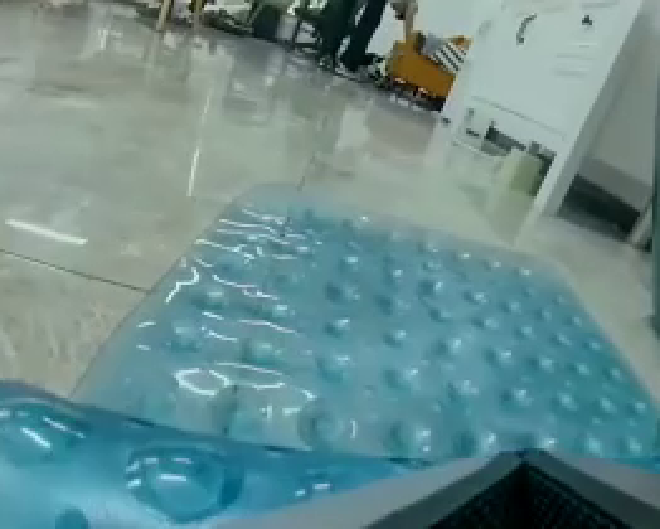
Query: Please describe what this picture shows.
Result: The picture shows a translucent blue mat covered in rounded bumps in the foreground, with a shiny pale floor, a white structure and a person's legs in the background.
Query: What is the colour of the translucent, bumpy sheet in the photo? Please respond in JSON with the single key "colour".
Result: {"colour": "blue"}
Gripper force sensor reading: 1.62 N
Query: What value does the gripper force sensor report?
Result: The gripper force sensor reports 1.62 N.
Query: camera to the point at <512, 23> longer than camera to the point at <605, 21>?
Result: yes
Query: Hey, which is nearer the camera, the point at <321, 245> or the bath mat at pixel <351, 361>?
Result: Closer: the bath mat at pixel <351, 361>
Query: If you stretched a string from the bath mat at pixel <351, 361> straight to the point at <449, 28>, how long would it be?
Result: Around 5140 millimetres, point to point.
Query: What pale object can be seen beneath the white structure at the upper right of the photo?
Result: A pale cylindrical object
Query: How much further from the lens than the point at <472, 391> is the point at <646, 248>?
Result: Around 649 millimetres deeper.
